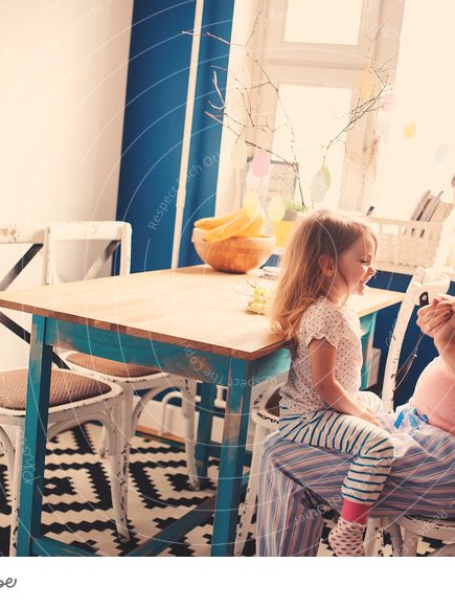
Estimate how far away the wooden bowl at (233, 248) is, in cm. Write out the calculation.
Edges: (191, 241), (274, 248)
Physical size ≈ 22.6 cm
Size in the image = √((274 − 191)² + (248 − 241)²) = 83 px
Focal length ≈ 740 px
Depth = focal length × physical size / size in the image = 740 × 22.6 / 83 = 201.5 cm
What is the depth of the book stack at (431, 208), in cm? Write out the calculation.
Edges: (414, 207), (451, 207)
Physical size ≈ 10.4 cm
Size in the image = 451 − 414 = 37 px
Depth = focal length × physical size / size in the image = 740 × 10.4 / 37 = 208.0 cm
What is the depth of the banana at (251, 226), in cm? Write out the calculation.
Edges: (258, 213), (258, 237)
Physical size ≈ 6.4 cm
Size in the image = 237 − 213 = 24 px
Depth = focal length × physical size / size in the image = 740 × 6.4 / 24 = 197.3 cm
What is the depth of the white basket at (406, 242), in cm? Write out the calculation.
Edges: (373, 228), (442, 228)
Physical size ≈ 19.8 cm
Size in the image = 442 − 373 = 69 px
Depth = focal length × physical size / size in the image = 740 × 19.8 / 69 = 212.3 cm
